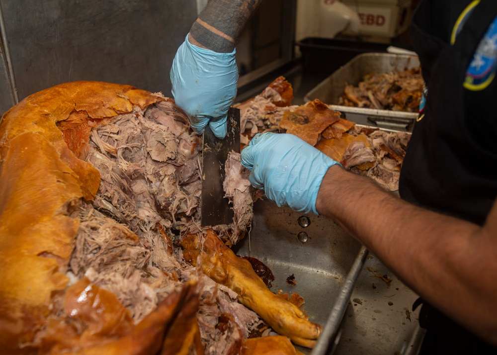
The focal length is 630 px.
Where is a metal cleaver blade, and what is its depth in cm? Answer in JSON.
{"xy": [217, 172], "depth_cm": 99.5}
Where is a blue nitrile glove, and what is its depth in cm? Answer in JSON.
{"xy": [205, 86], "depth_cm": 94.0}
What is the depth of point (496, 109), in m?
0.692
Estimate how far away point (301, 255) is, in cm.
107.0
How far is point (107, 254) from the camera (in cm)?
79.0
